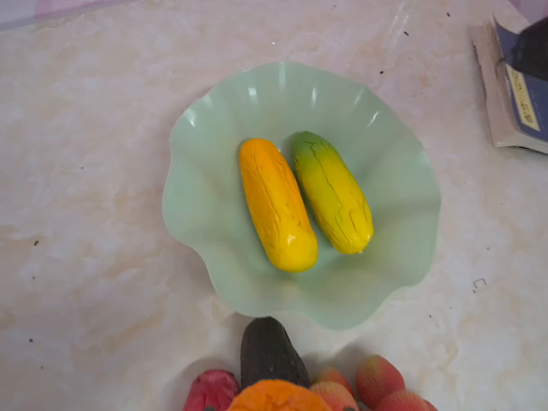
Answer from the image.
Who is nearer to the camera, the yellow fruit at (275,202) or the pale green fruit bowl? The yellow fruit.
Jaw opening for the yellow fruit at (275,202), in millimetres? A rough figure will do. 45 mm.
